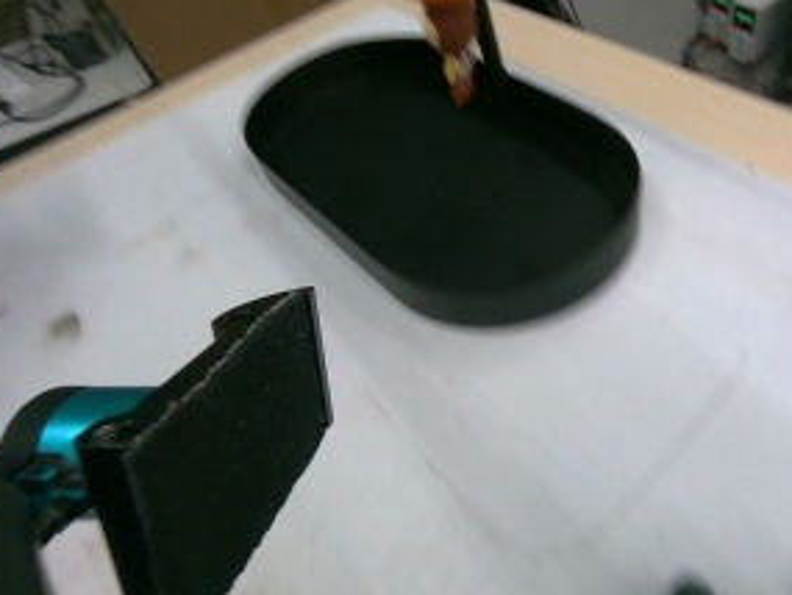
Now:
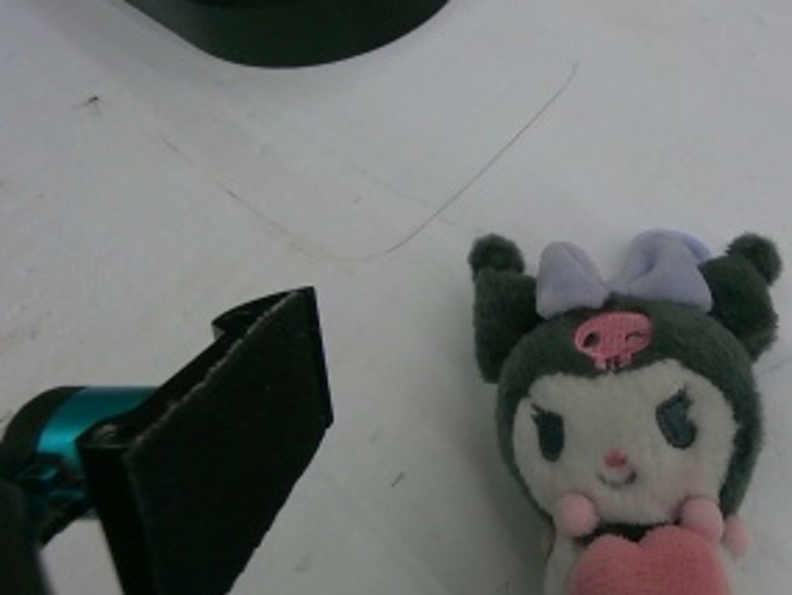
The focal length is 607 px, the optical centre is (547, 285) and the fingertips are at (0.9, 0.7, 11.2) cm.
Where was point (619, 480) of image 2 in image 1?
out of view
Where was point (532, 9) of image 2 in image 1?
[701, 285]
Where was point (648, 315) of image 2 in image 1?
out of view
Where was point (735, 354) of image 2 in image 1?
out of view
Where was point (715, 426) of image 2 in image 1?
out of view
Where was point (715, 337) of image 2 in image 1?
out of view
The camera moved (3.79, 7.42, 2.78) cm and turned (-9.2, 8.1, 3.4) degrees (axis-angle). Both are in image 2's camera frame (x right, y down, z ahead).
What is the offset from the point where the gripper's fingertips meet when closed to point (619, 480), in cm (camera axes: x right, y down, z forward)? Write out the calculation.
Same point in image 1: out of view, so can't triangulate
Depth by eye ≈ 12.5 cm
Right of the camera = (x - centre x) · depth / focal length = (619 - 547) · 12.5 / 607 = 1.5 cm
Down from the camera = (y - centre y) · depth / focal length = (480 - 285) · 12.5 / 607 = 4.0 cm
Offset = (right, down, depth) - fingertips = (1.5, 4.0, 12.5) - (0.9, 0.7, 11.2) = (0.6, 3.3, 1.3) cm
Between the fingers? no
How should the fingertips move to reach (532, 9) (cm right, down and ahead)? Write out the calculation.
Same point in image 1: (701, 285)
Lens distortion: small
Corrected for the turn = (701, 285) rotated by (9.2, -8.1, -3.4) degrees = (610, 181)
Parallax in y = 181 - 9 = 172 px
Pixels from centre = 181 - 285 = -104 px
Depth = (focal length · move down - pixels from centre · move ahead) / parallax = (607 · 7.42 - (-104) · 2.78) / 172 = (4503.94 - (-289.12)) / 172 = 4793.06 / 172 = 27.9 cm
Right of the camera = (x - centre x) · depth / focal length = (532 - 547) · 27.9 / 607 = -0.7 cm
Down from the camera = (y - centre y) · depth / focal length = (9 - 285) · 27.9 / 607 = -12.7 cm
Offset = (right, down, depth) - fingertips = (-0.7, -12.7, 27.9) - (0.9, 0.7, 11.2) = (-1.6, -13.4, 16.7) cm
Between the fingers? no
